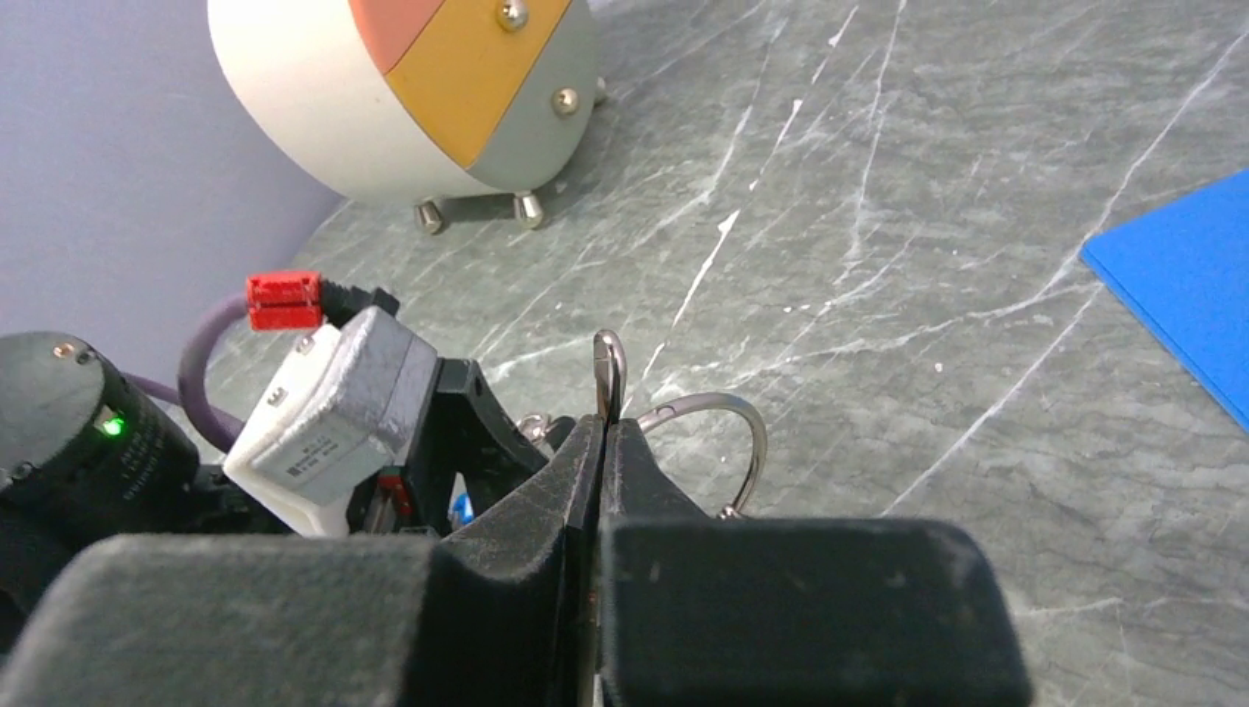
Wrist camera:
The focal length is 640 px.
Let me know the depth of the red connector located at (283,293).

Approximately 176mm

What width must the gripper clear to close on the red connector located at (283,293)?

Approximately 19mm

